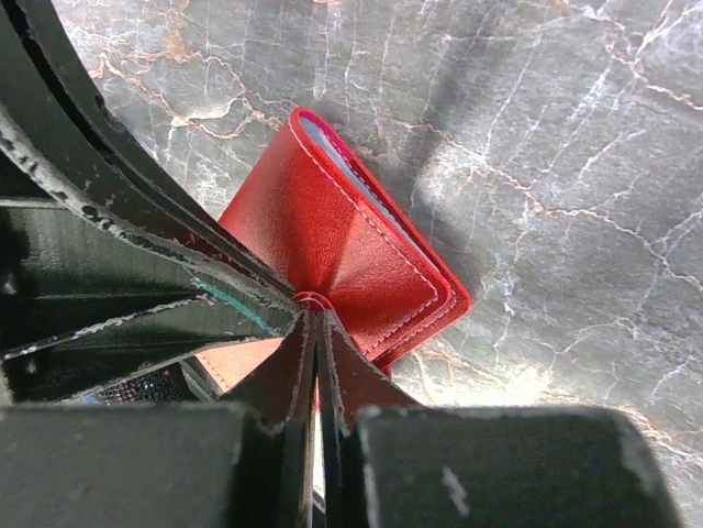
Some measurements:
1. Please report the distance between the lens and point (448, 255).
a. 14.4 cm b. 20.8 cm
a
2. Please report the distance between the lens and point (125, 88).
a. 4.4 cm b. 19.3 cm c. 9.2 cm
b
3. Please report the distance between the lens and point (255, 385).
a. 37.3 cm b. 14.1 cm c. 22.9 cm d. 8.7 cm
d
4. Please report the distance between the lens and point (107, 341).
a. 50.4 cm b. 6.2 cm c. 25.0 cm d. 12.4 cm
d
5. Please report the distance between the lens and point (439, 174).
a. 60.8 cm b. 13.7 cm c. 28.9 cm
b
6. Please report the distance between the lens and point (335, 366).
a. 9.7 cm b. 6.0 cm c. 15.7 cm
a
